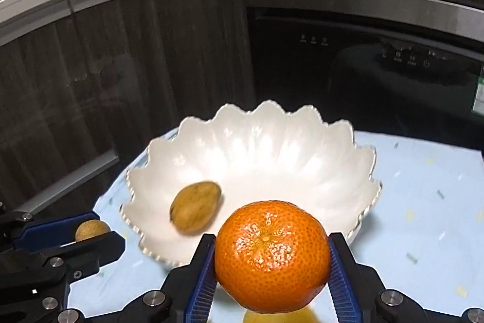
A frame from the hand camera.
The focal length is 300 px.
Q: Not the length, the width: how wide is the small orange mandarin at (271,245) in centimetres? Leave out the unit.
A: 3.9
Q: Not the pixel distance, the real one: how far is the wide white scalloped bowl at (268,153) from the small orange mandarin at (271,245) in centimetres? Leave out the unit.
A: 32.4
